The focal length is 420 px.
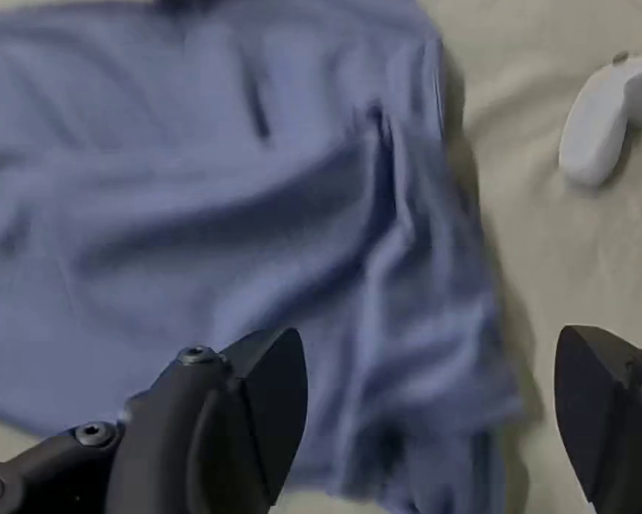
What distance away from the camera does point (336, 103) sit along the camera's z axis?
0.794 feet

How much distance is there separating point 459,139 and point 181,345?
0.188 m

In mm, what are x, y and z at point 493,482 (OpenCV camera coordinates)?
(62, 96, 151)

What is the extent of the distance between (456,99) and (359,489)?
0.228m

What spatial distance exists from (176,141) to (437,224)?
0.158m

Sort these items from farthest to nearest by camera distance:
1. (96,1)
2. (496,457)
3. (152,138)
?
(96,1), (152,138), (496,457)

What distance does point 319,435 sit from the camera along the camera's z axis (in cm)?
16.5

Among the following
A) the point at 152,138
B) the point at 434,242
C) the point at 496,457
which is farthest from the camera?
the point at 152,138

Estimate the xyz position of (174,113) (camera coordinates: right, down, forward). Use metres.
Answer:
(-0.096, -0.084, 0.250)

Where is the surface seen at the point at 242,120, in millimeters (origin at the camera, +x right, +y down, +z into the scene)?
(-50, -79, 246)

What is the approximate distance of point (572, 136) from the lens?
22.1 centimetres

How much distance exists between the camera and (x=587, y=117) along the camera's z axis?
0.720 ft

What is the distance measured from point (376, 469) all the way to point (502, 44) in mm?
295

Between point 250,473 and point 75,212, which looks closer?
point 250,473

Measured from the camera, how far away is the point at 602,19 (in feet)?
0.939

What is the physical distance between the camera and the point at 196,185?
0.220m

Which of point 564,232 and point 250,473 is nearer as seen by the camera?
point 250,473

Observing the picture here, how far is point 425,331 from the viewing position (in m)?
0.177

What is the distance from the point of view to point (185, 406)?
78 millimetres

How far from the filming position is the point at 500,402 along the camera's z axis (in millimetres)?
162

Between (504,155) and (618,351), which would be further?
(504,155)

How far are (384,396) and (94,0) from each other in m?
0.401

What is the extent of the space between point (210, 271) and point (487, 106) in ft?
0.636
